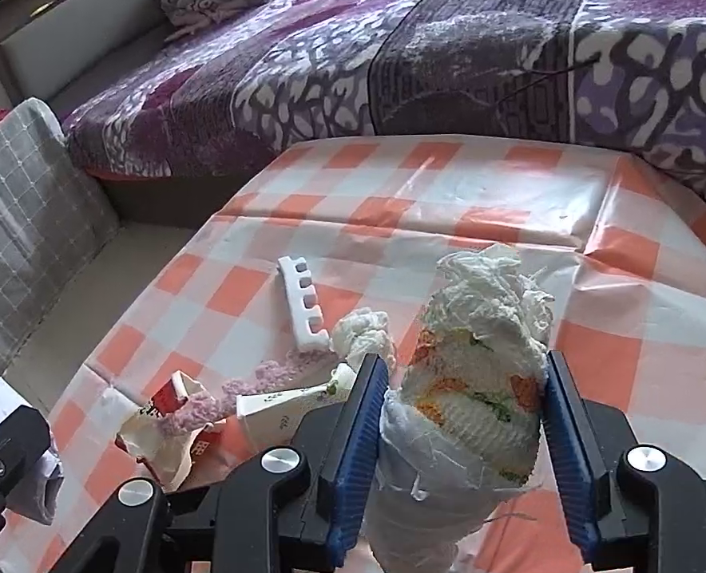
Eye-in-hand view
> Which of the point at (372, 410) and the point at (261, 290) is at the front, depth-wise?
the point at (372, 410)
> How far do you reckon the point at (323, 465) is from the point at (261, 290)?
39.5 cm
> What depth would a depth sensor at the camera report for the point at (279, 175)?
61.7 cm
> Need the farther of the point at (649, 133) and the point at (341, 347) from the camera.
the point at (649, 133)
> Which is farther from the spot the photo was taken from, the point at (505, 290) or the point at (323, 465)?
the point at (505, 290)
